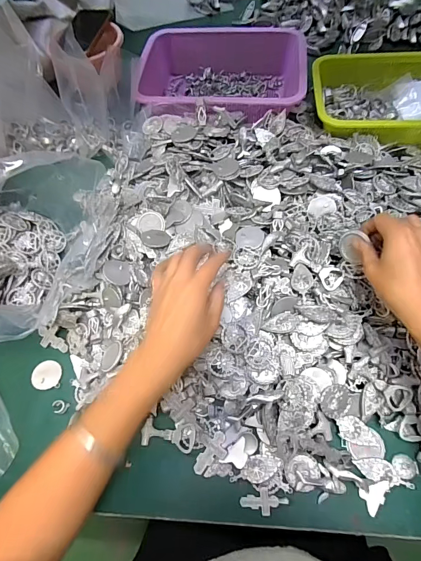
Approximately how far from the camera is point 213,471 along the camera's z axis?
1.234ft

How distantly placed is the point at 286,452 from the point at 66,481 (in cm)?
21.9

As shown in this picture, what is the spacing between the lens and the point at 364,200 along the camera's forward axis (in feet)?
1.510

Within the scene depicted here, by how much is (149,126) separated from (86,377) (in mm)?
414

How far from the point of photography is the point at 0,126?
58.7cm

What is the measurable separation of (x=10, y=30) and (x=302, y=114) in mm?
557

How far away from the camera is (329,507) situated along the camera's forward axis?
1.168 feet

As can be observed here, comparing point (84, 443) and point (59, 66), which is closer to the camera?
point (84, 443)

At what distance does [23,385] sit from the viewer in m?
0.426

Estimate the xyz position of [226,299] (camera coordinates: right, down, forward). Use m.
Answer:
(0.019, 0.022, 0.406)

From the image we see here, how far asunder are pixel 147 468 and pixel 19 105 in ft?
2.020

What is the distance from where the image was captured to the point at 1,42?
55.2cm

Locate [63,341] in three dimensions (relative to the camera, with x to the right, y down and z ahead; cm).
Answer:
(-19.6, 8.1, 45.8)

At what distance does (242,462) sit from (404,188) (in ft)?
1.325

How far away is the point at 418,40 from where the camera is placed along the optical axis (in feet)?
2.373

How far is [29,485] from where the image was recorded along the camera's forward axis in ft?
0.940

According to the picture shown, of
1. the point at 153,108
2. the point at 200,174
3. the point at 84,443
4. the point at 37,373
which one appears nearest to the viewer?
the point at 84,443

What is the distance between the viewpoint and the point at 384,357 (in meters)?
0.384

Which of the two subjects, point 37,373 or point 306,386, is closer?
point 306,386

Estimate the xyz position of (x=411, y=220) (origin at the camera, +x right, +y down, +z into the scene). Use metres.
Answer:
(0.206, -0.061, 0.353)

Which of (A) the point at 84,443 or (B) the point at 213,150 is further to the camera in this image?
(B) the point at 213,150

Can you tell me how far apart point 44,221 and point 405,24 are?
0.847 m

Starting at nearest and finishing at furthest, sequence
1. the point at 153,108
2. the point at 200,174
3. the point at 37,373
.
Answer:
1. the point at 37,373
2. the point at 200,174
3. the point at 153,108
